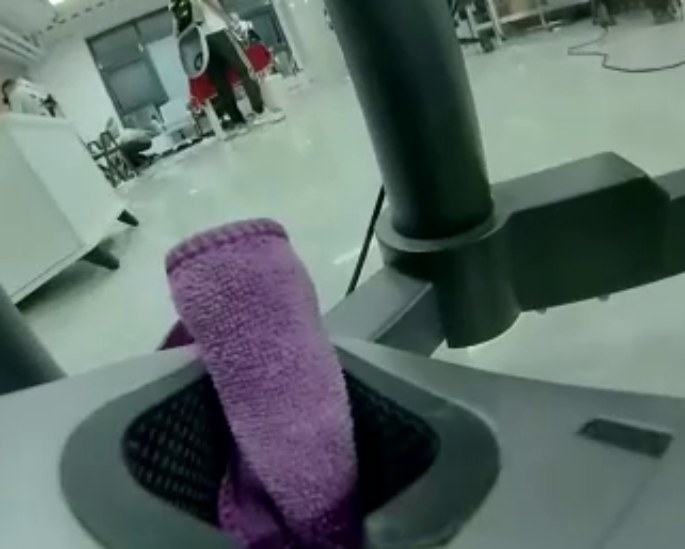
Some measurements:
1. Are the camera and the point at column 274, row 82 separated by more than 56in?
Yes
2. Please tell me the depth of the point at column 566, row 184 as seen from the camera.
Roughly 0.142m
